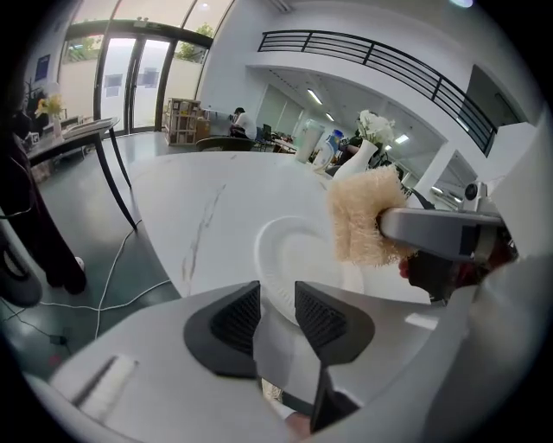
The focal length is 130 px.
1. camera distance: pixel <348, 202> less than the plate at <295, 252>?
Yes
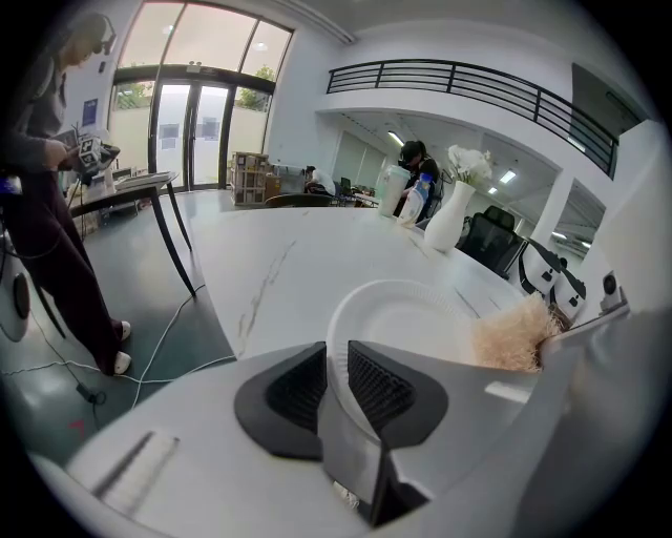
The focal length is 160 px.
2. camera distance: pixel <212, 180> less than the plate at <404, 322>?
No
